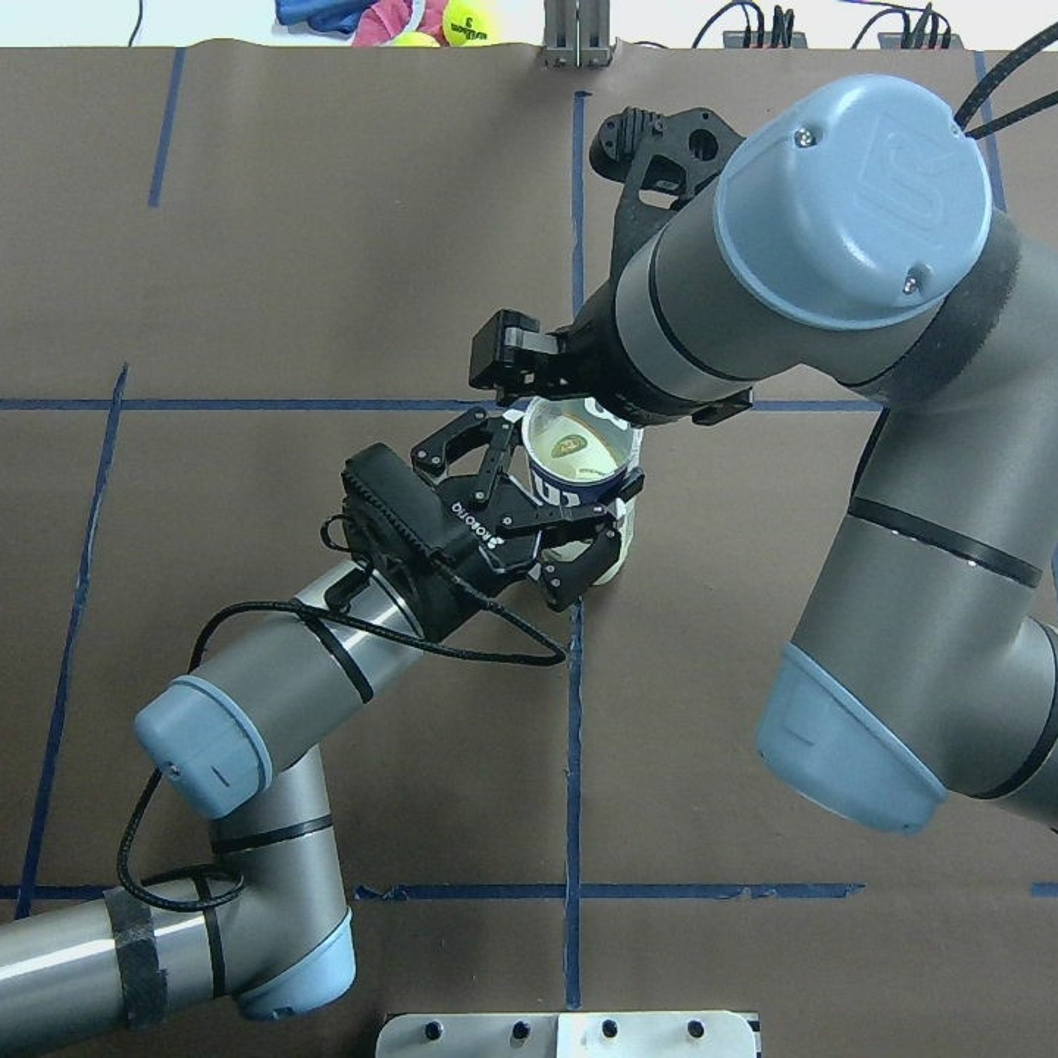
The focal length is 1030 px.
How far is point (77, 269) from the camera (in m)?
0.938
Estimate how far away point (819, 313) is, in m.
0.330
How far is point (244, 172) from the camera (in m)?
0.979
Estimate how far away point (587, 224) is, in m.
0.967
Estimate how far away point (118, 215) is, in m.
0.967
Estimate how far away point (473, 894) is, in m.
0.757
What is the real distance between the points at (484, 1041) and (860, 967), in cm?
27.1
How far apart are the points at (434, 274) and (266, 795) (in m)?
0.506
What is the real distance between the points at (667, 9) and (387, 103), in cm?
38.7
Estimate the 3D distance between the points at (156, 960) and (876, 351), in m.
0.518
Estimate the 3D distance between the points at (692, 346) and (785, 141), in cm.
10.0
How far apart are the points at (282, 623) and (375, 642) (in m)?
0.052
